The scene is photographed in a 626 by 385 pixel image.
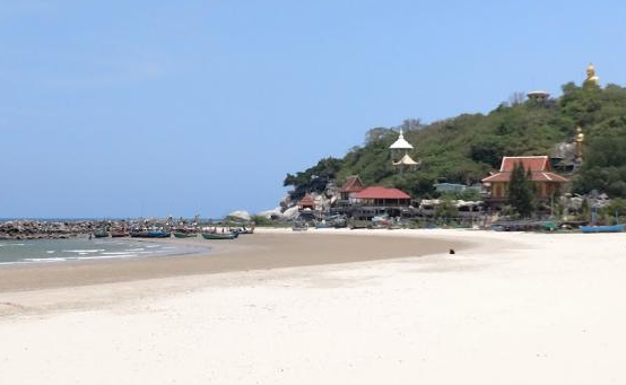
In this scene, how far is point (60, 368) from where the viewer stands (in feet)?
36.3

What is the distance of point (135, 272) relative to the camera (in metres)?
33.4

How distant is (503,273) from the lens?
26729 millimetres

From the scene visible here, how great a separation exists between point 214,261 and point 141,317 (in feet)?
84.5

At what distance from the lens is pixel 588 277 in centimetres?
2434

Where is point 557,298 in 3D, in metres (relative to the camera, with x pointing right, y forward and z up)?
(4.35, 17.86, -1.90)

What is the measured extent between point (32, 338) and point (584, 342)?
743cm

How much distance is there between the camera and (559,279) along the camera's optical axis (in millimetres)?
23641

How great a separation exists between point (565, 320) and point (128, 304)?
28.5 feet

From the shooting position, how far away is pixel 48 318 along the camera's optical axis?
16.6m

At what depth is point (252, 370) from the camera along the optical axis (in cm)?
1061

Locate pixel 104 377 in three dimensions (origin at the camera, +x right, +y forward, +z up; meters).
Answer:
(-2.20, 10.40, -1.96)

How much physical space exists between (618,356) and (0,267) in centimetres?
3098

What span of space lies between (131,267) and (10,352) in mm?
25421

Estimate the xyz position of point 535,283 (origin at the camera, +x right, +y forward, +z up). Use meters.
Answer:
(4.88, 22.10, -2.03)

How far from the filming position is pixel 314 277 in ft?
89.0

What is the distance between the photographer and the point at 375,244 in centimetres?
6154
